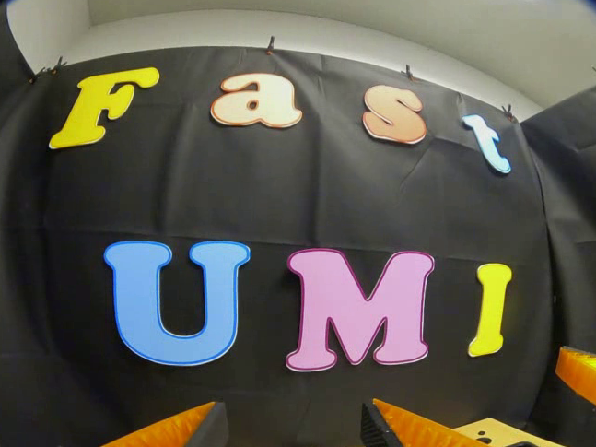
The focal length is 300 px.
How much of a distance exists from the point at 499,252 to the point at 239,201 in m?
0.731

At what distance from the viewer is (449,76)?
3.459 ft

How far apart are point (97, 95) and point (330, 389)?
1.137 meters

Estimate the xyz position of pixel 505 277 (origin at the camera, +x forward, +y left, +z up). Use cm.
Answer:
(69.4, -60.7, -15.2)

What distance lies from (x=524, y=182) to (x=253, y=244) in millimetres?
915

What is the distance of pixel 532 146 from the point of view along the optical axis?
0.849m

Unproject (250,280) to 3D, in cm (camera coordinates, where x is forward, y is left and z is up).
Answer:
(61.7, 10.4, -13.8)

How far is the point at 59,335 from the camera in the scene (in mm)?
526

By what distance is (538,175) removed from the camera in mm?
809

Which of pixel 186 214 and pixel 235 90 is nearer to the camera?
pixel 186 214

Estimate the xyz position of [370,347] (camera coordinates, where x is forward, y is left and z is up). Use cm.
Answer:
(60.9, -17.1, -32.2)

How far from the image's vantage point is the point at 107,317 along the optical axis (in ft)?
1.817

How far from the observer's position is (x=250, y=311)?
0.603 meters

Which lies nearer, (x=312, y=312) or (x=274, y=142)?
(x=312, y=312)

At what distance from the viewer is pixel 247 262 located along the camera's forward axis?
624 millimetres

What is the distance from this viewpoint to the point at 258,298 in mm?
610

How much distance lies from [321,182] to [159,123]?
1.491 ft

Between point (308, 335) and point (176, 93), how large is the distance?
79.0 centimetres

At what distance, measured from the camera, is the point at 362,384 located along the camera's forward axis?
1.934 feet

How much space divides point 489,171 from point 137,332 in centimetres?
108.7

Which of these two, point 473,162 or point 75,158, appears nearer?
point 75,158
